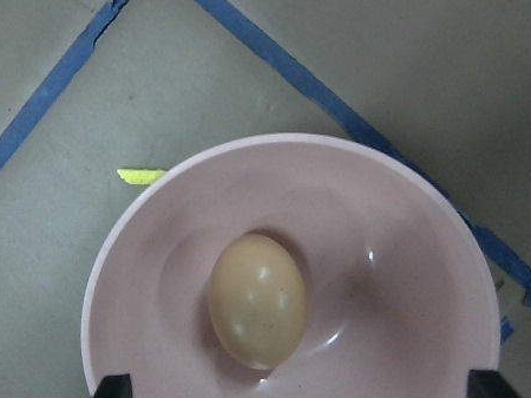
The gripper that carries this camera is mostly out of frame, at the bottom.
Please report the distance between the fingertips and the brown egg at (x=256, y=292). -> approximately 6.9 centimeters
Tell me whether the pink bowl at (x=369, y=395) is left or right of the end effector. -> right
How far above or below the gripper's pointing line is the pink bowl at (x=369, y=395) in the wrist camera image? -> down by 3.8 centimeters
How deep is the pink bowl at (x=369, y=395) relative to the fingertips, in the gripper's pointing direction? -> approximately 7.0 centimeters
